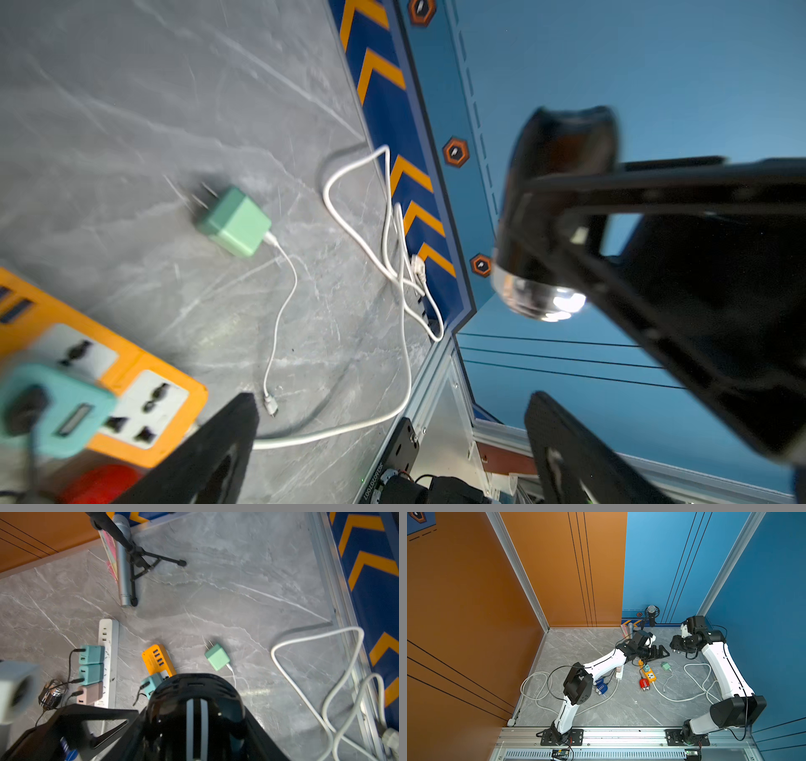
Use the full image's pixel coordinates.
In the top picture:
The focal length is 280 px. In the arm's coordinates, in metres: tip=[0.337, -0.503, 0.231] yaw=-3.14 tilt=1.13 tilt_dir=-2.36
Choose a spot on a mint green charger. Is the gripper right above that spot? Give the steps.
Mint green charger: pixel (232, 222)
Going straight down, the gripper lands at: (175, 362)
Gap right in the image ~ 0.026 m
Gap up in the image ~ 0.101 m
Image right, in the arm's axes = (cos(yaw), sin(yaw)) = (cos(-3.14), sin(-3.14)) = (-1.000, -0.002)
Image up, in the arm's axes = (-sin(yaw), cos(yaw)) = (0.002, -1.000)
Move = gap right * image right + gap up * image up = 0.026 * (-1.000, -0.002) + 0.101 * (0.002, -1.000) = (-0.026, -0.101) m
New position = tip + move = (0.337, -0.503) + (-0.026, -0.101) = (0.311, -0.604) m
Distance to move = sqrt((-0.026)**2 + (-0.101)**2) = 0.104 m
Lined up (within 0.02 m)? 0.104 >= 0.02, so no
